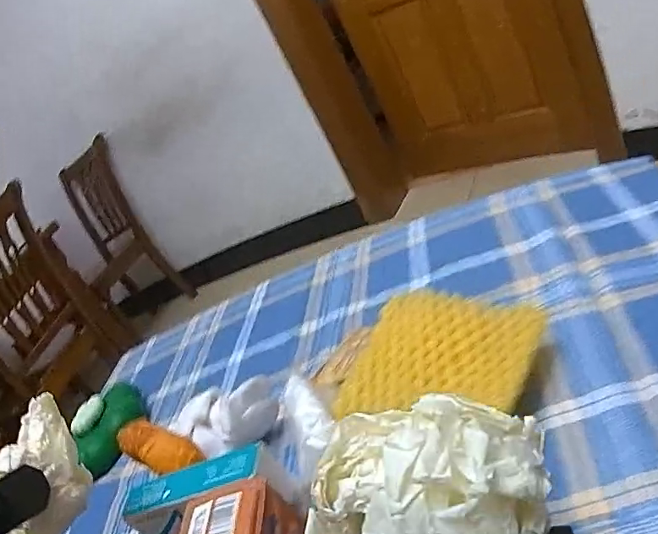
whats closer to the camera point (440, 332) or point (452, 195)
point (440, 332)
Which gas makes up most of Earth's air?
Nitrogen
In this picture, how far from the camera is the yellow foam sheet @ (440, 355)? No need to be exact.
9 inches
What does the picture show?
A tilted view of a room with assorted items, including crumpled paper, small boxes and a bumpy sheet, on a plaid cloth, with wooden chairs and a door behind.
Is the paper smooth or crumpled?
Crumpled
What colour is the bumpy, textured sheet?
The bumpy sheet is yellow.
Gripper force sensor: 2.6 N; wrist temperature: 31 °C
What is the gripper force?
The gripper force is 2.6 N.
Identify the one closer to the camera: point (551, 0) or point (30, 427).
point (30, 427)
